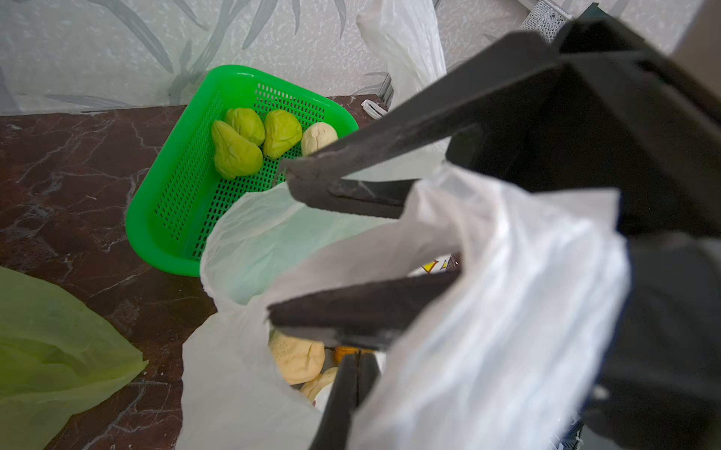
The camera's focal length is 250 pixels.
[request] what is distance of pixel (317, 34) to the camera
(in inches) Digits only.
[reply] 22.6
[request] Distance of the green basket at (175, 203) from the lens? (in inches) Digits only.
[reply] 12.8
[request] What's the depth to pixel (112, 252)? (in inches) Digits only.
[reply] 12.5
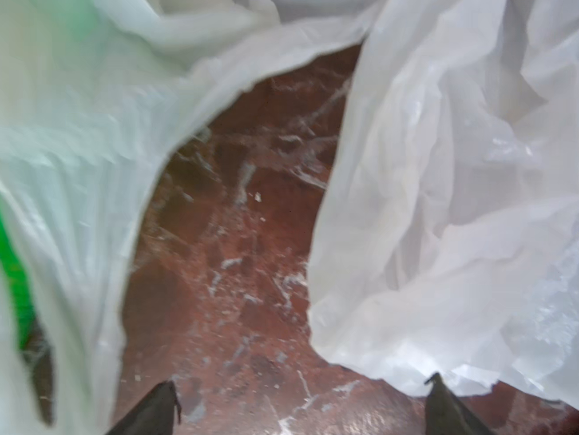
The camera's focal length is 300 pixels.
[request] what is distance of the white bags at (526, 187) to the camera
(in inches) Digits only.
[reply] 5.7
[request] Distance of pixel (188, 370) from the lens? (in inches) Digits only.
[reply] 8.5
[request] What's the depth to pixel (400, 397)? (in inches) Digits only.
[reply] 8.5
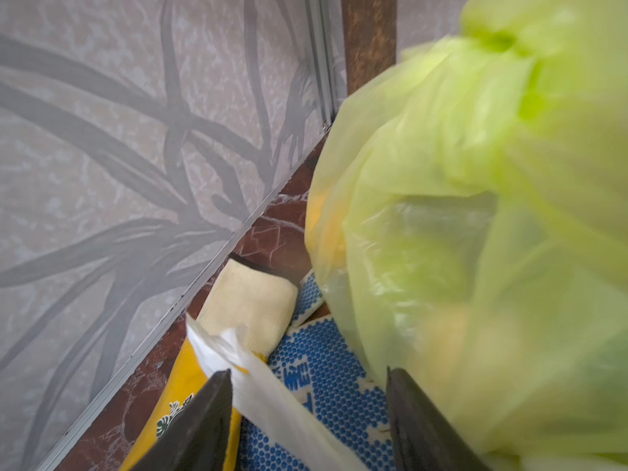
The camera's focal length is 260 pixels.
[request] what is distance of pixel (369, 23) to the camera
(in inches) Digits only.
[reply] 9.4
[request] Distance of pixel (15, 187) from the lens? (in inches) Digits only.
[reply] 7.7
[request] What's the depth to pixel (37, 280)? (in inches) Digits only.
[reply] 8.6
